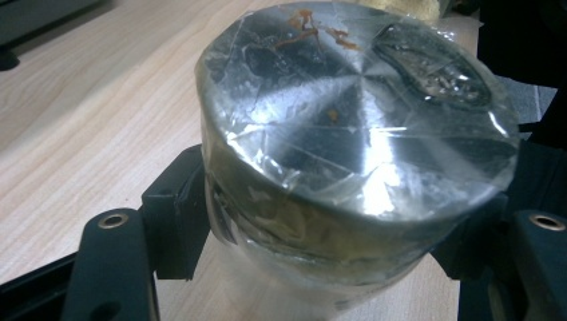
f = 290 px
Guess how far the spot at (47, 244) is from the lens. approximately 143 mm
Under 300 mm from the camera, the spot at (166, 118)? yes
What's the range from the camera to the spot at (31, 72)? approximately 211 mm
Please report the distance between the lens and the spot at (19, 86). approximately 201 mm
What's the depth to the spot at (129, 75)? approximately 222 mm
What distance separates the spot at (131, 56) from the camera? approximately 235 mm
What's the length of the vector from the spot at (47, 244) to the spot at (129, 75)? approximately 133 mm
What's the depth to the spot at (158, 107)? approximately 207 mm
